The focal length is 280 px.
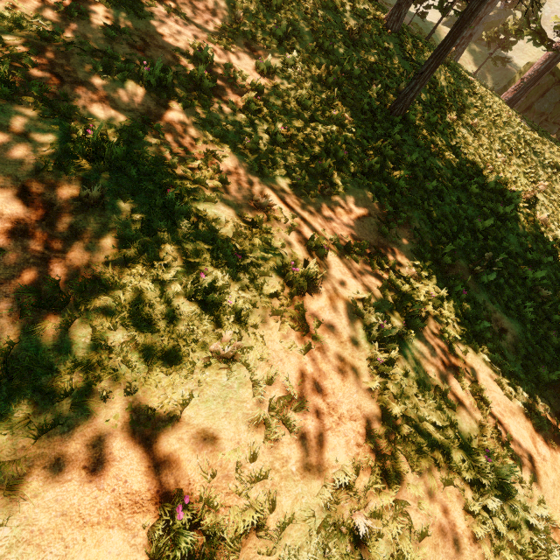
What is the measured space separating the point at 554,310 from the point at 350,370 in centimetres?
885

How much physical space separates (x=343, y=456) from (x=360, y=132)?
30.4 feet

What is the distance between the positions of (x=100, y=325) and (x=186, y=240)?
1.84m

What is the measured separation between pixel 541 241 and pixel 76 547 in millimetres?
14413

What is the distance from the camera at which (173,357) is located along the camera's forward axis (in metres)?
3.41

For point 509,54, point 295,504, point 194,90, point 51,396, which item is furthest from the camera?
point 509,54

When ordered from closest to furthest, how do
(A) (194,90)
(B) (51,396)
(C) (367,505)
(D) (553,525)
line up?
(B) (51,396), (C) (367,505), (D) (553,525), (A) (194,90)

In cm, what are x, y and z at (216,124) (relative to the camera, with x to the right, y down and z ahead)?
(-155, -379, 684)

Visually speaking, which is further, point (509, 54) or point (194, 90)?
point (509, 54)

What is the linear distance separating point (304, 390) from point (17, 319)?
3.45 m

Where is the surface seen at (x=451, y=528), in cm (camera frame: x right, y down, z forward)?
(224, 325, 365)

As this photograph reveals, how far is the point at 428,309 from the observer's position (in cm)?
616

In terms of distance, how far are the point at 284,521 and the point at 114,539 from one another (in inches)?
62.6

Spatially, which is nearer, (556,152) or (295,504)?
(295,504)

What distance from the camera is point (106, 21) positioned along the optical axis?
7.00 meters

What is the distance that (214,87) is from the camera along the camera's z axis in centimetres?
760

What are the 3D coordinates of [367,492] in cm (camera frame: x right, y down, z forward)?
(109, 262, 346)

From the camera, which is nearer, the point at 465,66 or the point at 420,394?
the point at 420,394

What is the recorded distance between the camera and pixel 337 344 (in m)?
4.55

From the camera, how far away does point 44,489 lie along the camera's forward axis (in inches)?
94.3

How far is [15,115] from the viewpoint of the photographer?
448cm

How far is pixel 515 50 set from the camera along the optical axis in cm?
3369

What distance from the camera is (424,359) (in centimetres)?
521
